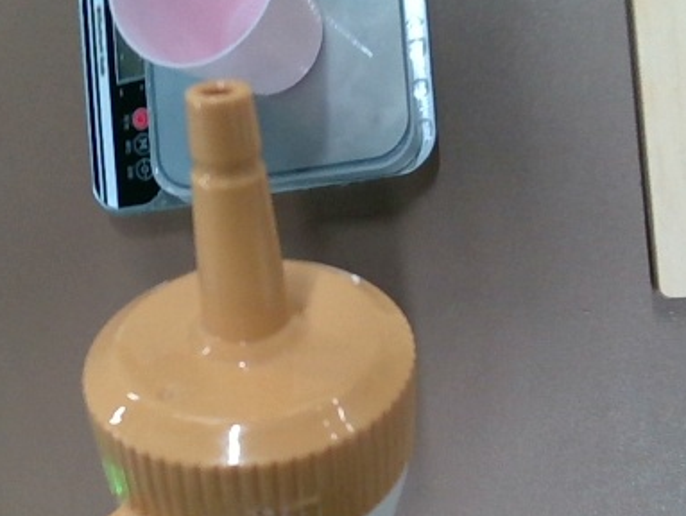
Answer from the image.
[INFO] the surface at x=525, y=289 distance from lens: 35.1 cm
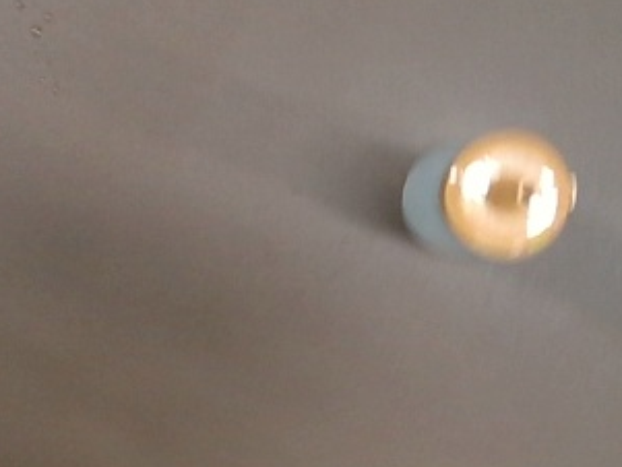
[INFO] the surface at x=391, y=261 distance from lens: 51.9 cm
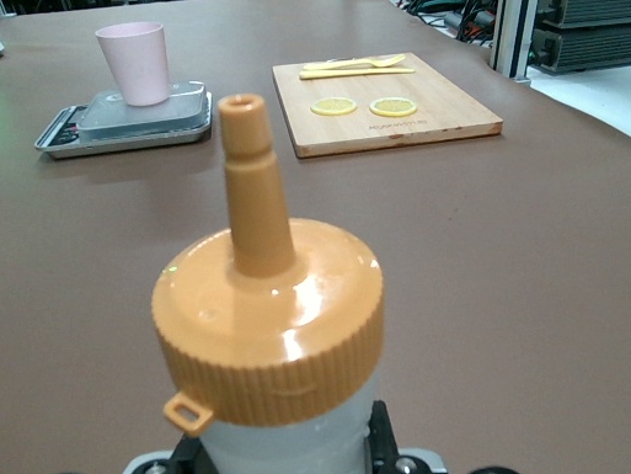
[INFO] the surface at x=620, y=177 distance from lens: 45.0 cm
